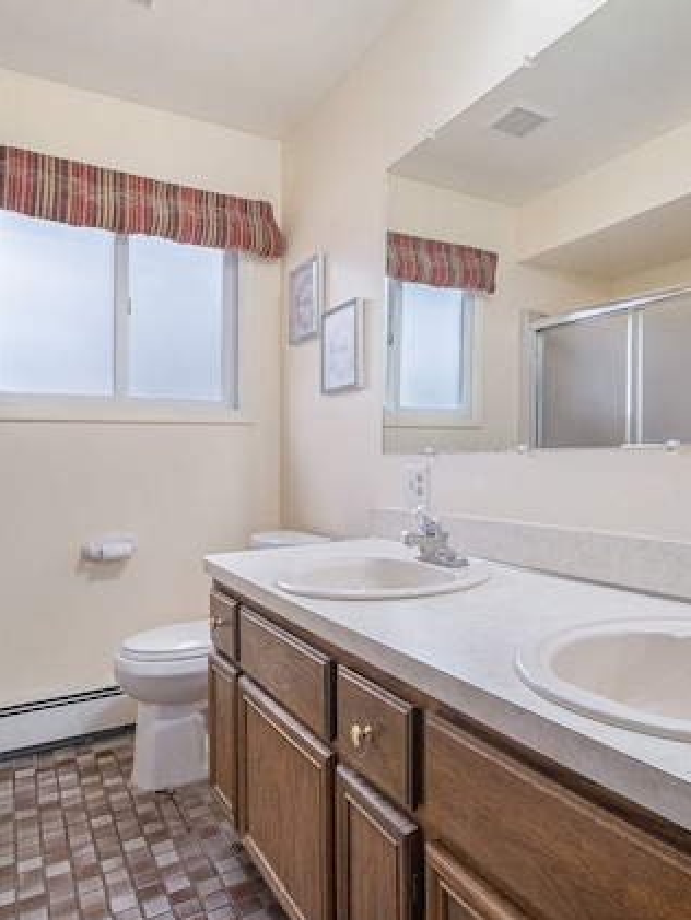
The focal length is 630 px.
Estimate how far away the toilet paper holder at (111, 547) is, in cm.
236.9
